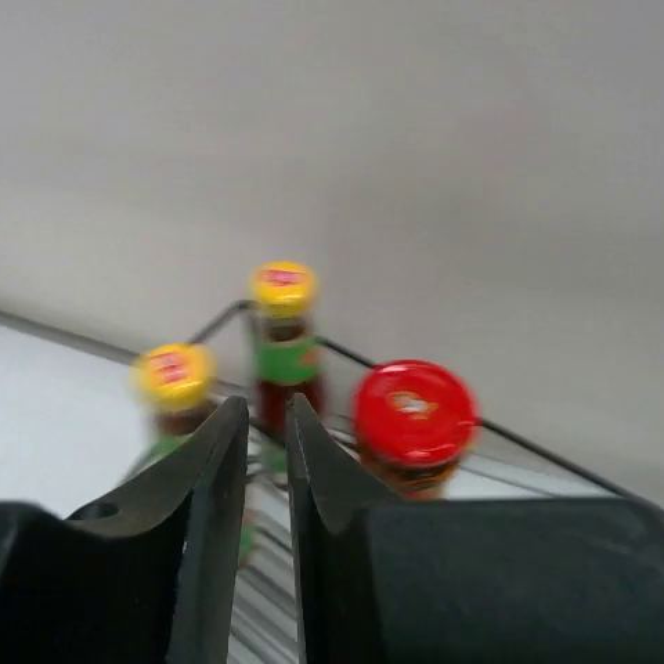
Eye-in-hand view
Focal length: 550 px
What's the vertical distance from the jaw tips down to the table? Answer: 39.0 cm
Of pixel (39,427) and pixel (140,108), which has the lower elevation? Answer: pixel (39,427)
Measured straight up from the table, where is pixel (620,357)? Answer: 17.4 cm
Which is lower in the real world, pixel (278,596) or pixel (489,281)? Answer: pixel (278,596)
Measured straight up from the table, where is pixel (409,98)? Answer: 35.8 cm
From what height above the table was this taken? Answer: 51.0 cm
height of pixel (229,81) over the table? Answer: 35.4 cm
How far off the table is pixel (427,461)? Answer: 27.4 cm
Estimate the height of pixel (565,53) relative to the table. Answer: 39.5 cm
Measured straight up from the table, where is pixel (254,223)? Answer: 23.2 cm
